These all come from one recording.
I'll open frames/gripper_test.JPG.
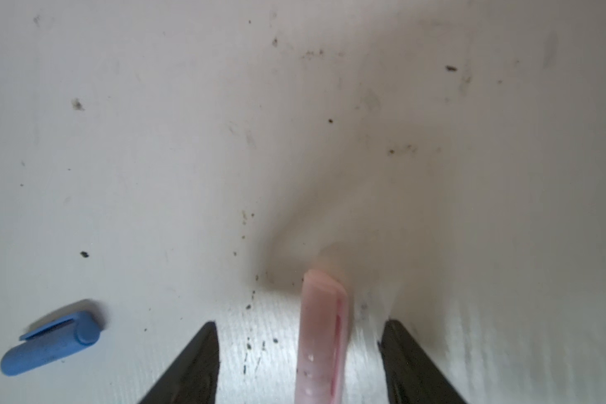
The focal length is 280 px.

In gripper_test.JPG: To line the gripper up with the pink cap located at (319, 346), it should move 0.8cm to the right and 1.5cm down.
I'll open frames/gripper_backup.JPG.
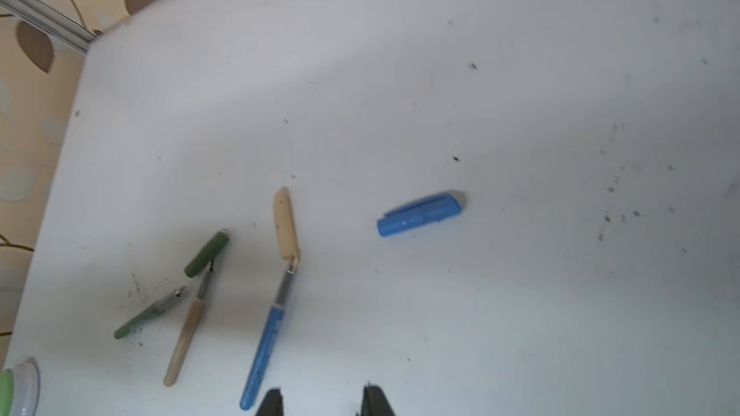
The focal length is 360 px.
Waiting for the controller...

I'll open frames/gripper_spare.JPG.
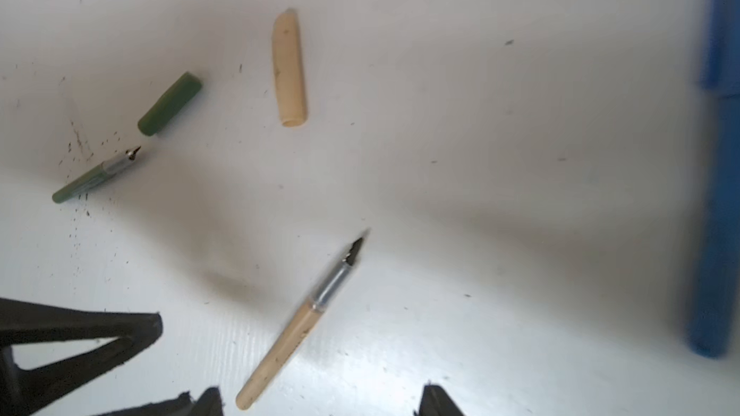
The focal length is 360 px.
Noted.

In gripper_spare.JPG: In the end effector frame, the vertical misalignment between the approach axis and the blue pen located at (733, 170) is 4.4cm up.
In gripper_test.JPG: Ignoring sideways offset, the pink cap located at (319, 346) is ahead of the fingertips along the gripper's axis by 0.7cm.
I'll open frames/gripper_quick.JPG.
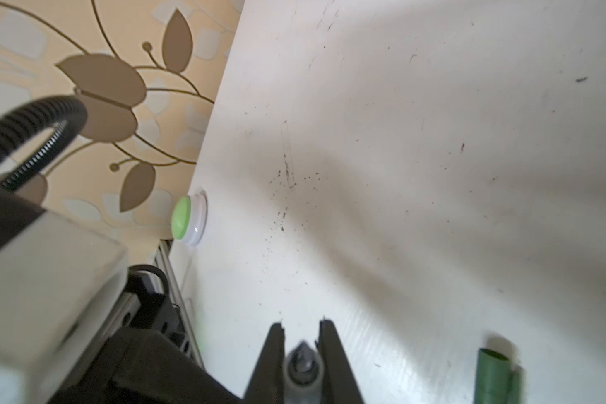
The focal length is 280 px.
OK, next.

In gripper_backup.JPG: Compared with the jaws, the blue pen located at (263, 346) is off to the left.
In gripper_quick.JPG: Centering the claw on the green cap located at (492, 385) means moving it 9.0cm to the right and 5.1cm down.
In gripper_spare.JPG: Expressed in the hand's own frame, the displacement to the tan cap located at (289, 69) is 1.6cm to the left, 6.1cm up and 14.6cm forward.
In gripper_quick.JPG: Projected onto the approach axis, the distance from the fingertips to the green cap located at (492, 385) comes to 1.3cm.
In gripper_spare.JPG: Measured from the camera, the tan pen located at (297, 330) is 20.2cm away.
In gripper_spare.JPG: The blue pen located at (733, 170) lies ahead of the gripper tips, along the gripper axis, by 4.5cm.
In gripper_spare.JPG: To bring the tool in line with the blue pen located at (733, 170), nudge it right.
